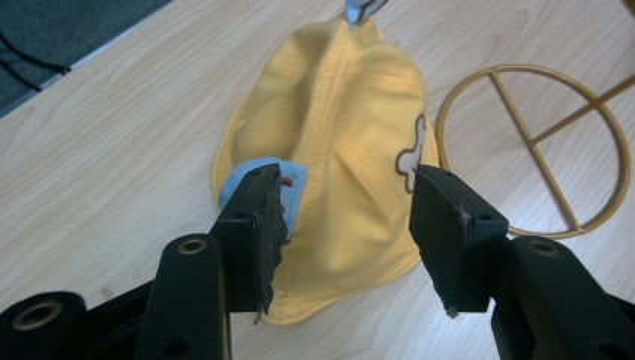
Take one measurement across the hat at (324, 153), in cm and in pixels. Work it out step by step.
True size ≈ 18.3 cm
Edges: (280, 46), (379, 284)
Size in pixels = √((379 − 280)² + (284 − 46)²) = 258 px
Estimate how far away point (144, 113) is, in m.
0.296
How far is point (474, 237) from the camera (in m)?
0.074
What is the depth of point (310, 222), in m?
0.166
